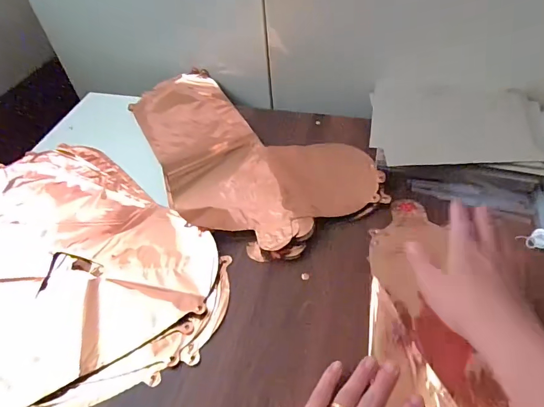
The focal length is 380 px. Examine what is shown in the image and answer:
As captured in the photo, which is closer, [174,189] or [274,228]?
[274,228]

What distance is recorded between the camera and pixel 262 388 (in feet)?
1.143

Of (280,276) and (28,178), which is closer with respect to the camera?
(280,276)

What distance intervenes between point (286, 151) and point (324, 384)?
1.019ft

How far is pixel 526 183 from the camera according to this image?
458 millimetres

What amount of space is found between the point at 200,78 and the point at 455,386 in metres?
0.603

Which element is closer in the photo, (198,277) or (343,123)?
(198,277)

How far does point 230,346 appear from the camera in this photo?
14.77 inches

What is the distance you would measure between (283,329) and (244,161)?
239mm

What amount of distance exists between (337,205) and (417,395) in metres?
0.220

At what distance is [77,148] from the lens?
1.981 ft

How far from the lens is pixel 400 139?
51.5 centimetres

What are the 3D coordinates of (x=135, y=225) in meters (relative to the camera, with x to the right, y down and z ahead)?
(-0.174, 0.028, 0.480)

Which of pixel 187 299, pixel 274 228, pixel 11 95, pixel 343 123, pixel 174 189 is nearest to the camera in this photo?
pixel 187 299

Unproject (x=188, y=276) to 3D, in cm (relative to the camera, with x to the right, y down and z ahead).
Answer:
(-9.3, 8.2, 42.1)

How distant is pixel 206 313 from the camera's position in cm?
39.3

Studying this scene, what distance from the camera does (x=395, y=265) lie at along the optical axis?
41.9 centimetres

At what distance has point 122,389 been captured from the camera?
1.144ft

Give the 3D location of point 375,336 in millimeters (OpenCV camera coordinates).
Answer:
(101, 130, 368)

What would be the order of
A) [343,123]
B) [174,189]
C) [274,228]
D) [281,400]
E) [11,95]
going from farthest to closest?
[11,95], [343,123], [174,189], [274,228], [281,400]

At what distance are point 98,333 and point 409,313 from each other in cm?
31.3

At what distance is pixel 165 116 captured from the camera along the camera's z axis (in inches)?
24.83

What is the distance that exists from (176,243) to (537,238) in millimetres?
408
